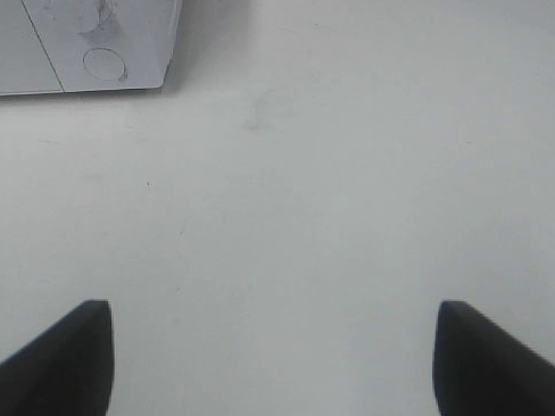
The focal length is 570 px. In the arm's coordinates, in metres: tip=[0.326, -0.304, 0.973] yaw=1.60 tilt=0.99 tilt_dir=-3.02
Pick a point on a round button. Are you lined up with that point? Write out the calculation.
Round button: pixel (104, 61)
Where the gripper would land if lowered straight down: below the picture
Error right in the picture ≈ -0.170 m
Error up in the picture ≈ 0.336 m
Picture right, in the arm's axes = (cos(yaw), sin(yaw)) = (cos(1.60), sin(1.60)) = (-0.029, 1.000)
Picture up, in the arm's axes = (-sin(yaw), cos(yaw)) = (-1.000, -0.029)
Move = error right * picture right + error up * picture up = -0.170 * (-0.029, 1.000) + 0.336 * (-1.000, -0.029) = (-0.331, -0.180) m
New position = tip + move = (0.326, -0.304) + (-0.331, -0.180) = (-0.005, -0.484) m
Length of the move = sqrt((-0.331)^2 + (-0.180)^2) = 0.377 m
Lined up (within 0.02 m)? 0.377 >= 0.02, so no
